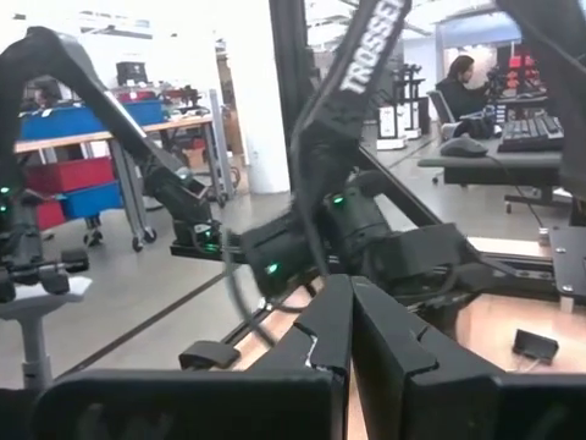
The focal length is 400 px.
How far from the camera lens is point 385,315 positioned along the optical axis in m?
0.079

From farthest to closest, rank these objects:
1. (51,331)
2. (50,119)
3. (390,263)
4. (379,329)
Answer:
(50,119)
(51,331)
(390,263)
(379,329)

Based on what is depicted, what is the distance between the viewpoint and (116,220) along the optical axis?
401.8cm

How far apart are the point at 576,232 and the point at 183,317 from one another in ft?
6.233

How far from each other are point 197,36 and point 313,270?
438.3cm

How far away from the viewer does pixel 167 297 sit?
7.647ft

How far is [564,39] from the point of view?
0.330 m

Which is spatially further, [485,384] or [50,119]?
[50,119]

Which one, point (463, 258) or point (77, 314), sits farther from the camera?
point (77, 314)

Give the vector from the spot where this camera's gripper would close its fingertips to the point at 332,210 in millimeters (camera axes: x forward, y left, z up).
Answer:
(246, -20, 27)

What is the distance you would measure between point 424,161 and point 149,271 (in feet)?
7.416

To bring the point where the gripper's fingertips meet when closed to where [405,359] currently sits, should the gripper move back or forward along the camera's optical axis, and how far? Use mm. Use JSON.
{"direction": "back", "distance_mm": 47}

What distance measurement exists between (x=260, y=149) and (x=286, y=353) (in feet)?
13.421

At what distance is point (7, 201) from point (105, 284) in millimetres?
2287

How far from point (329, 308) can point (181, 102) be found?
407.0cm

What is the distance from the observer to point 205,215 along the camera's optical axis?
27.36 inches

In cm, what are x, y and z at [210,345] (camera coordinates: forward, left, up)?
(41.1, 8.4, -12.9)

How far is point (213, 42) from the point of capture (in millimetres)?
4141

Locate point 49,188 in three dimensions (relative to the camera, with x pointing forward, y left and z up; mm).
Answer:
(2915, 1750, 224)

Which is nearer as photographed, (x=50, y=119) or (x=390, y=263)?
(x=390, y=263)

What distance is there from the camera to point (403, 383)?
0.061m

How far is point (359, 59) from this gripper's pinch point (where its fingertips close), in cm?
27.1

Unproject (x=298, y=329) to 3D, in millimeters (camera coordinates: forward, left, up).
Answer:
(73, -1, -20)

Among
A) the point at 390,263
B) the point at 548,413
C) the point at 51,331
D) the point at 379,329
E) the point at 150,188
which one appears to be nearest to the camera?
the point at 548,413

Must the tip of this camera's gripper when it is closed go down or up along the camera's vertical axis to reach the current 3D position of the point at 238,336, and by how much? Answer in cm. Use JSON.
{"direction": "down", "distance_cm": 10.7}

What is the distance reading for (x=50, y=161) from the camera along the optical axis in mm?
2911

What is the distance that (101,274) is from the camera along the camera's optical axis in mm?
2795
